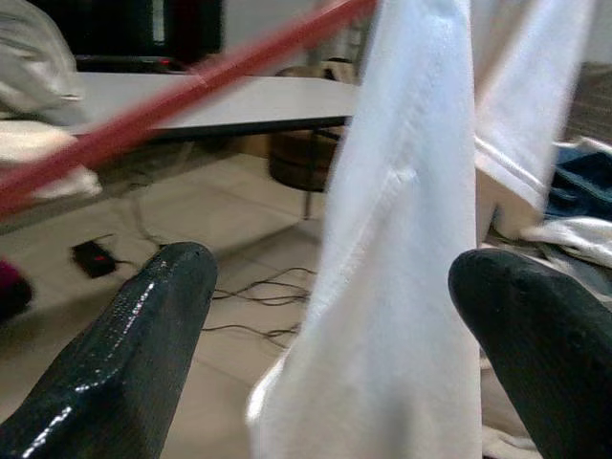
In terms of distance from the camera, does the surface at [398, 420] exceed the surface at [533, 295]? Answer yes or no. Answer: yes
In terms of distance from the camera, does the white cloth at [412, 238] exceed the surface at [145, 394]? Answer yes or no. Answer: yes
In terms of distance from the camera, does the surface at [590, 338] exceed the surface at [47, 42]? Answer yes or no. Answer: no
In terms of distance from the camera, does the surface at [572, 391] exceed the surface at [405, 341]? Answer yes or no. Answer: no
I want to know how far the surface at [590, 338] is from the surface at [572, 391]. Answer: ~1.0 cm
